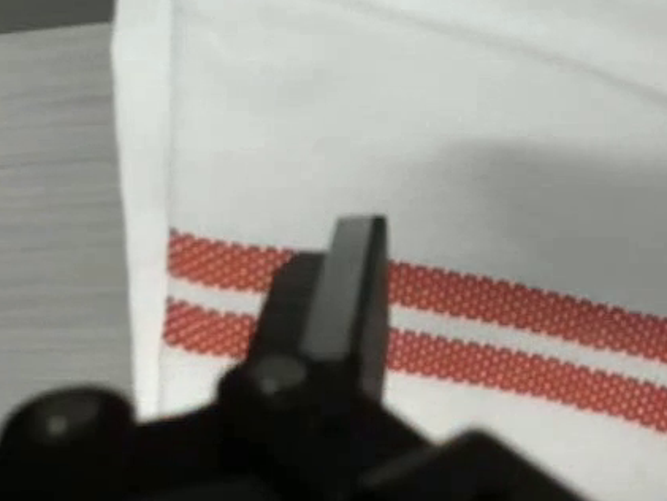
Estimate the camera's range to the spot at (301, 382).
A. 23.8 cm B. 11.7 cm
B. 11.7 cm
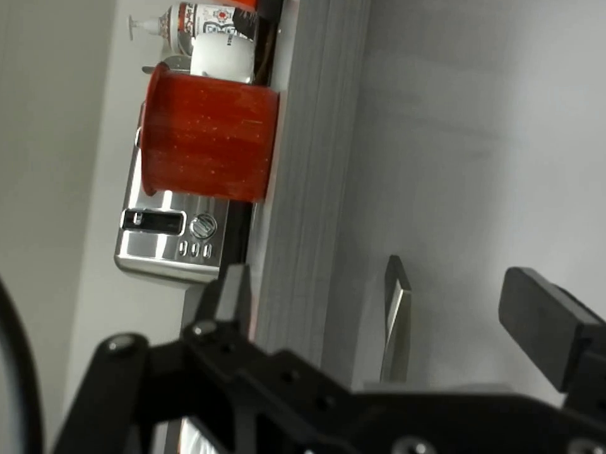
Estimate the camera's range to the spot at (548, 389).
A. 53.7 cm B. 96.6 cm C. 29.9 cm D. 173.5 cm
C. 29.9 cm
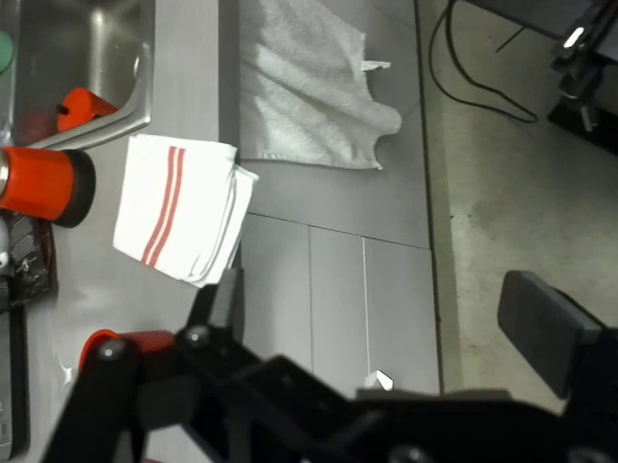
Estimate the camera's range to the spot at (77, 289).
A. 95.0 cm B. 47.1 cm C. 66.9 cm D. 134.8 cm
C. 66.9 cm
